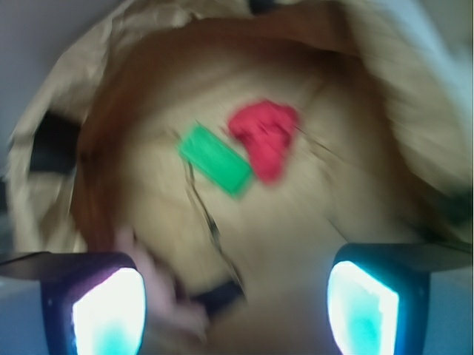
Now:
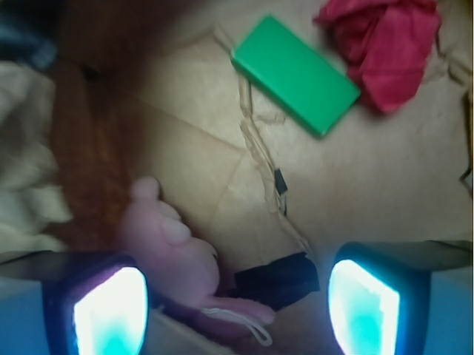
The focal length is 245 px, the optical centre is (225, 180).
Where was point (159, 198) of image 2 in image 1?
[134, 240]
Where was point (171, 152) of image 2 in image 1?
[141, 210]
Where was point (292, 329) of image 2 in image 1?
[231, 334]
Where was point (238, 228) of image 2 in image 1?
[188, 262]
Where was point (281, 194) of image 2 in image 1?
[215, 236]
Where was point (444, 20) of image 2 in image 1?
[314, 116]
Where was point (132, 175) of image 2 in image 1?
[114, 227]
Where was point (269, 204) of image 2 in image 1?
[208, 243]
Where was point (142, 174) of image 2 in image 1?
[121, 226]
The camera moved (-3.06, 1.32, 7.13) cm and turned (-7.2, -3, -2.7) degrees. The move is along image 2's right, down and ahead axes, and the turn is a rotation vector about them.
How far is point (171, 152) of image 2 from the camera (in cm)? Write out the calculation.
Same point in image 1: (141, 210)
Lens distortion: small
Corrected for the turn = (141, 210) rotated by (7.2, 3, 2.7) degrees = (155, 175)
Shift in y = 175 - 152 = 23 px
Pixels from centre = 175 - 180 = -5 px
Depth = (focal length * move down - pixels from centre * move ahead) / shift = (245 * 1.32 - (-5) * 7.13) / 23 = (323.4 - (-35.65)) / 23 = 359.05 / 23 = 15.6 cm
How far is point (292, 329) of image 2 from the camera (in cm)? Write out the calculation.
Same point in image 1: (231, 334)
Lens distortion: too large to triangulate
Estimated depth: about 14.6 cm
